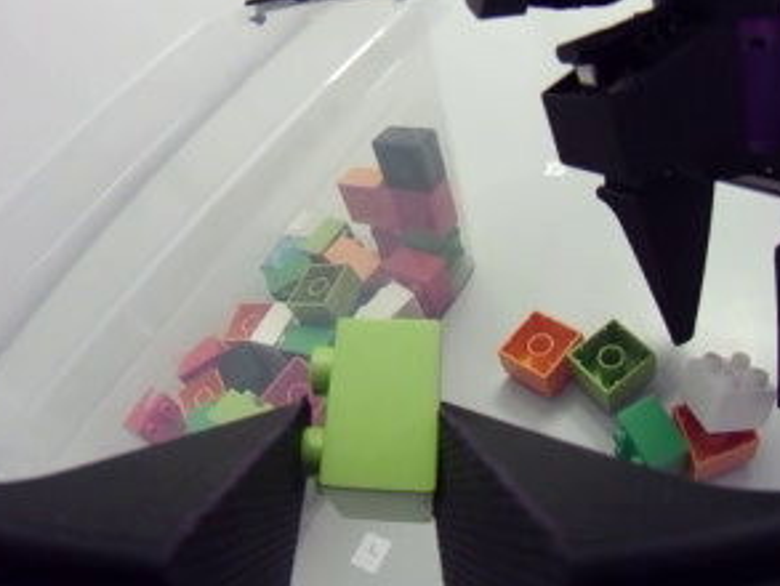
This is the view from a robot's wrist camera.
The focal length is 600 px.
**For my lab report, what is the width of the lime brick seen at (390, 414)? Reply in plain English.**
About 20mm.

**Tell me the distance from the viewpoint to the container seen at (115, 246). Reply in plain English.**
Somewhere near 338mm.

